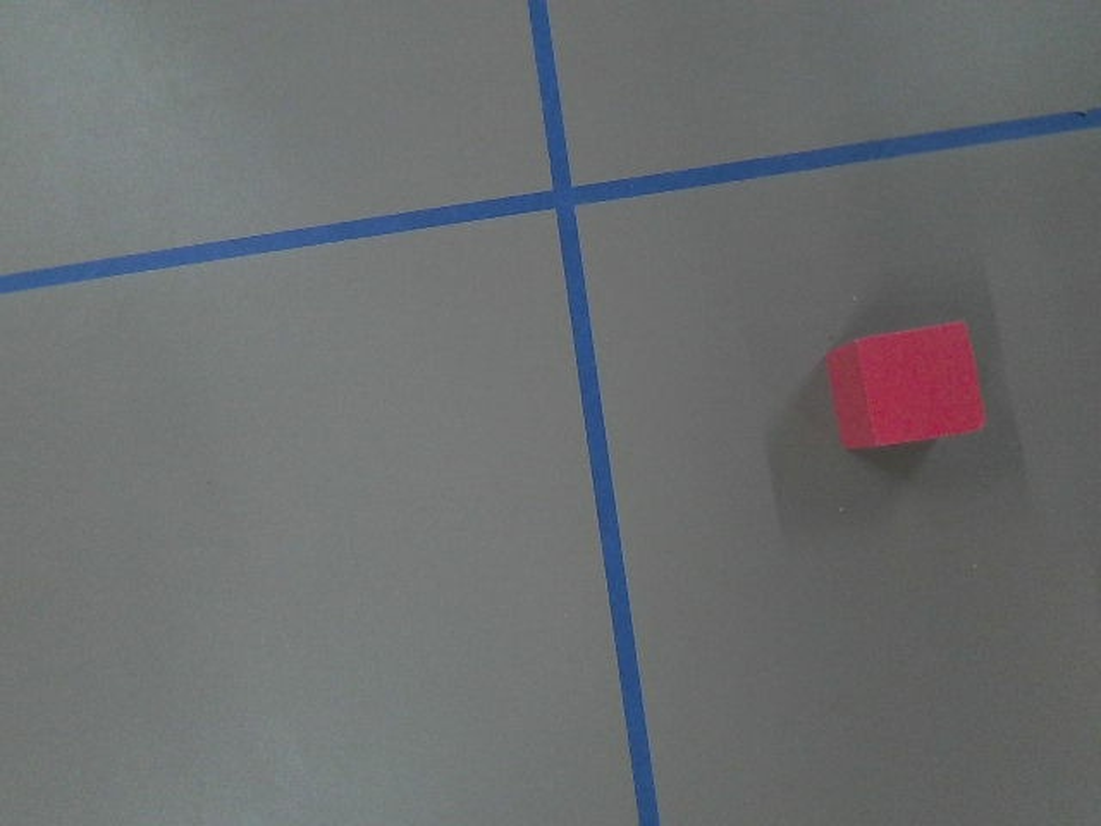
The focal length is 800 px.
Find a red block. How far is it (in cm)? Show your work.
Pixel: (907, 384)
Edges: (831, 399), (977, 375)
Size in pixels = sqrt((977 - 831)**2 + (399 - 375)**2) = 148 px
Real size ~ 6.9 cm
Distance = focal length * real size / size in pixels = 800 * 6.9 / 148 = 37.3 cm
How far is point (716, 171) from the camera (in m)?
0.416
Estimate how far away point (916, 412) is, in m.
0.352
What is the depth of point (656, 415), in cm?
41.4
